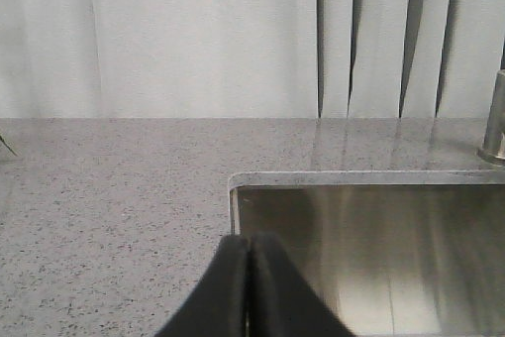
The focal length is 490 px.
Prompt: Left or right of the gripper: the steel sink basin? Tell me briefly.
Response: Easy: right.

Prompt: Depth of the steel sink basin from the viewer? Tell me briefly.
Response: Estimated at 471 millimeters.

